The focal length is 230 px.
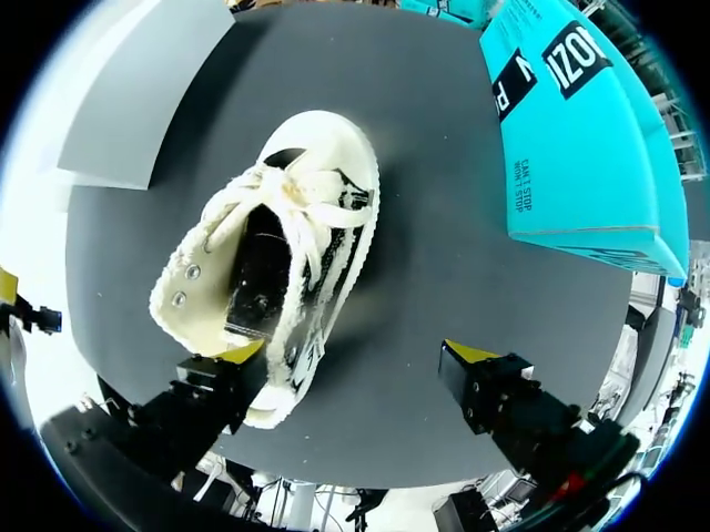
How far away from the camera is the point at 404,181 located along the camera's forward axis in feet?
0.615

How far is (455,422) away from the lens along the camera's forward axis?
20.5 cm

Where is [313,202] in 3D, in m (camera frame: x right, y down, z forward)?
(-0.022, -0.031, 0.112)

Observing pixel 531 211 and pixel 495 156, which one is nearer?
pixel 531 211

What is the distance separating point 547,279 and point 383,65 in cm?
29.1

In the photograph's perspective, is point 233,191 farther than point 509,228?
No

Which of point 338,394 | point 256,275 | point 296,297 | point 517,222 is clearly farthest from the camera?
point 338,394

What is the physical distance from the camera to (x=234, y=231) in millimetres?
116

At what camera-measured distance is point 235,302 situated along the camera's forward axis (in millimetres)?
118

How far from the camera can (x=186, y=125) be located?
0.179m

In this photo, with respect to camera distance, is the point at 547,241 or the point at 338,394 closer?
the point at 547,241

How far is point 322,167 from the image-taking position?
0.119 m

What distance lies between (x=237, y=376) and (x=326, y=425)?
188mm

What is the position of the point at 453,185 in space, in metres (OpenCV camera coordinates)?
(0.086, -0.070, 0.188)

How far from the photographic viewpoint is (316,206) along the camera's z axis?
112mm

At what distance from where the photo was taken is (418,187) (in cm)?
18.8

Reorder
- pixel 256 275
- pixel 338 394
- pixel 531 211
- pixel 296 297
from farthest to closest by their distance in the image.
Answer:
pixel 338 394, pixel 531 211, pixel 256 275, pixel 296 297

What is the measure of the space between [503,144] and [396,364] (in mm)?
245

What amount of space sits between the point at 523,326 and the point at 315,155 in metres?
0.251

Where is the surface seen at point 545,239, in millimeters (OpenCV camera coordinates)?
(166, -21, 156)

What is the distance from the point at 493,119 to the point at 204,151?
305 mm

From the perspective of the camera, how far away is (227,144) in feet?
0.599

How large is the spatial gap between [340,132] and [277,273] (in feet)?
0.306
